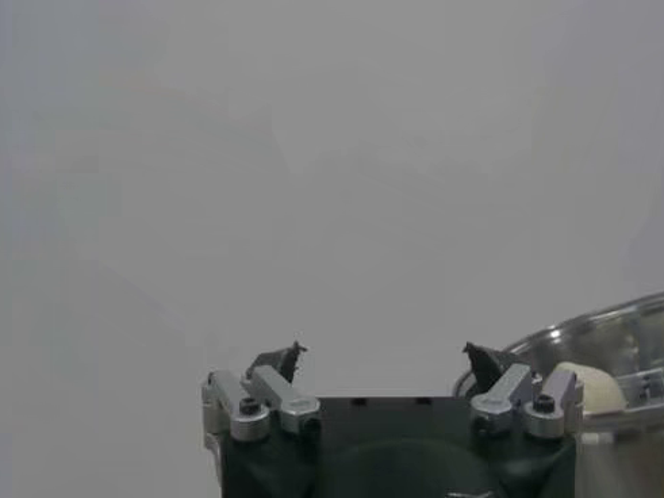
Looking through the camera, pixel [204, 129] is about 659mm away.
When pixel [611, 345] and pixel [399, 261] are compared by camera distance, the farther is pixel [399, 261].
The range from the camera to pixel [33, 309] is 608mm.
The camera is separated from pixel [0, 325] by 602mm.
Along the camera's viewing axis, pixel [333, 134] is 678mm out.
